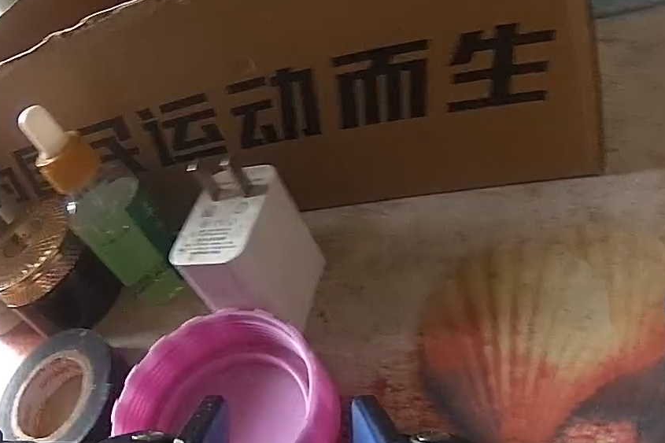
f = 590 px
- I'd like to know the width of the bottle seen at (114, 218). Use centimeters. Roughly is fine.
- Around 3 centimeters
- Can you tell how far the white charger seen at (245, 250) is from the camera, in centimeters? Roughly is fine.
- Around 19 centimeters
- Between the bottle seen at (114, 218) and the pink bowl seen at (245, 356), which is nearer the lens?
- The pink bowl
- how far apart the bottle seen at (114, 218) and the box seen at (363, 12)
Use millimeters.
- Around 125 millimeters
